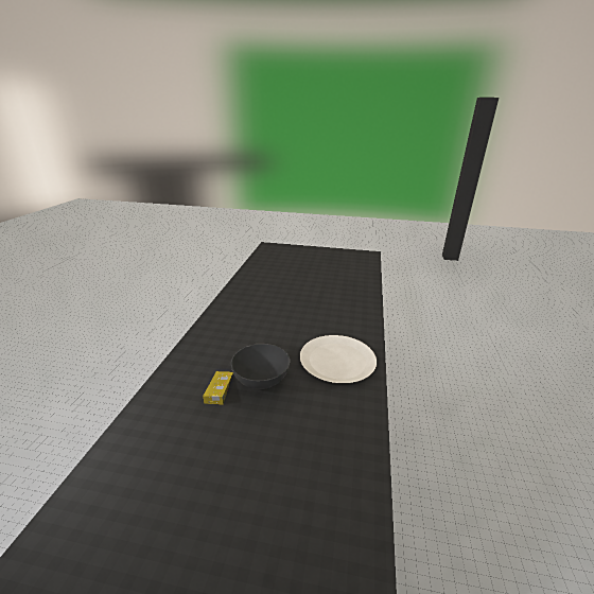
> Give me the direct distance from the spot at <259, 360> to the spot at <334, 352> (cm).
24.6
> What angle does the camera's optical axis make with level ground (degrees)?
28
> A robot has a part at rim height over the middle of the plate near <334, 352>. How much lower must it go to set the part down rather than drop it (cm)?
1.3
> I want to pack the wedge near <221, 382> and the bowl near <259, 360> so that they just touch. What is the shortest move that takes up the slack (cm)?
2.7
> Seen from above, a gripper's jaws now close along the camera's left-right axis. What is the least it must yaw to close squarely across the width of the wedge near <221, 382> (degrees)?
3
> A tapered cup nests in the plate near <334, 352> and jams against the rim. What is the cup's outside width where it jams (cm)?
23.2
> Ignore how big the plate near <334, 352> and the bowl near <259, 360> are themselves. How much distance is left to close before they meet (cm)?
5.7
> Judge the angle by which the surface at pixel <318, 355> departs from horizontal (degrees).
0
